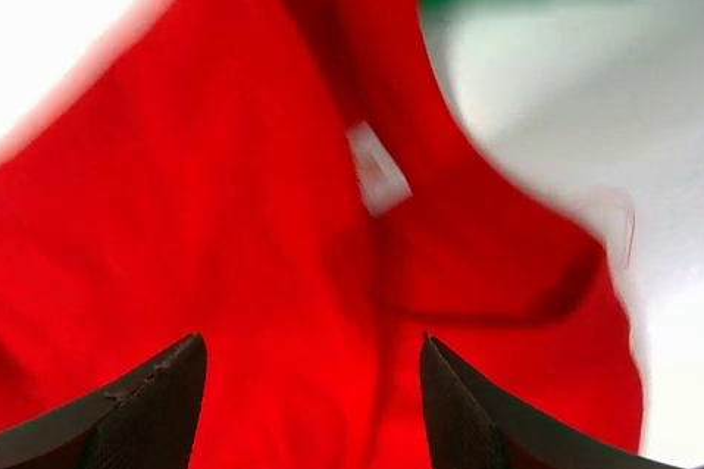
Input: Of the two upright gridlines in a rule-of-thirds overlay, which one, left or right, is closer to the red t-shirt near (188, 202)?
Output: Left.
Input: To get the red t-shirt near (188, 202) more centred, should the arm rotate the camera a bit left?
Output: Yes.
